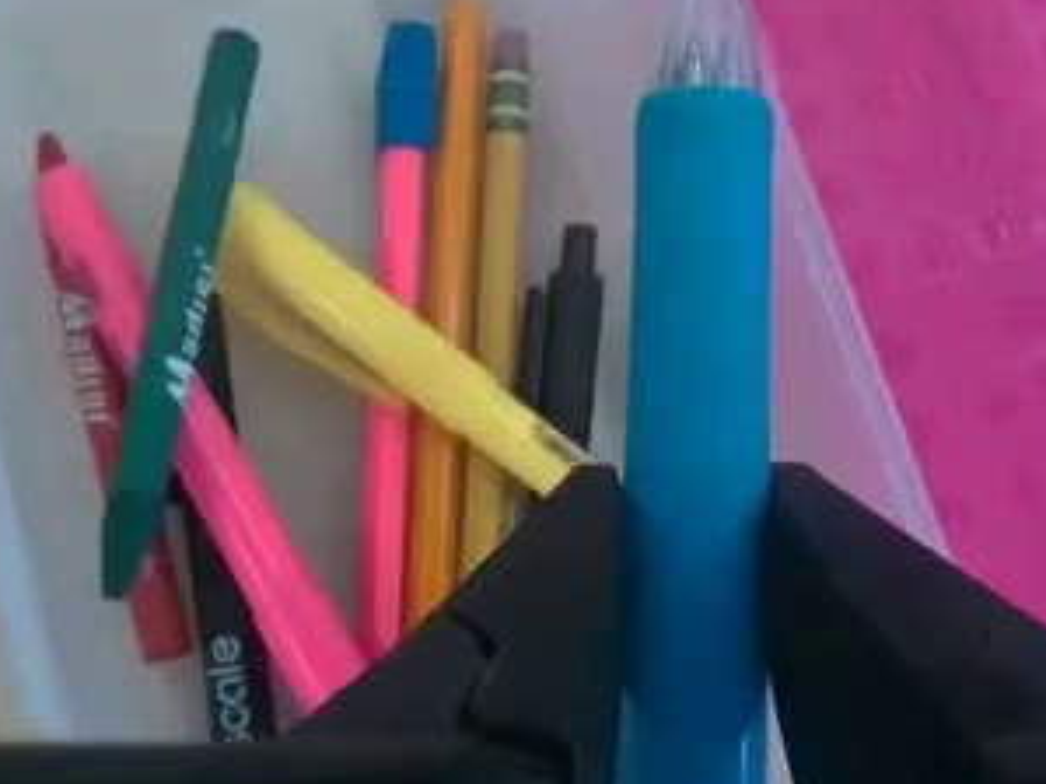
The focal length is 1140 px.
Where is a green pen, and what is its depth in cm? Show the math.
Position in the image: (232, 57)
Edge pixels: (117, 598), (237, 33)
Apparent span = √((237 − 117)² + (598 − 33)²) = 578 px
Physical span ≈ 8.9 cm
Distance = focal length × physical span / apparent span = 1140 × 8.9 / 578 = 17.6 cm
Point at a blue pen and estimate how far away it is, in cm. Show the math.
Position in the image: (697, 418)
Edge pixels: (627, 435), (767, 437)
Apparent span = √((767 − 627)² + (437 − 435)²) = 140 px
Physical span ≈ 1.2 cm
Distance = focal length × physical span / apparent span = 1140 × 1.2 / 140 = 9.8 cm
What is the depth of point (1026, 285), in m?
0.241
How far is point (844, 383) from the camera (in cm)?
18.9
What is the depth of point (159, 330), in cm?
17.0
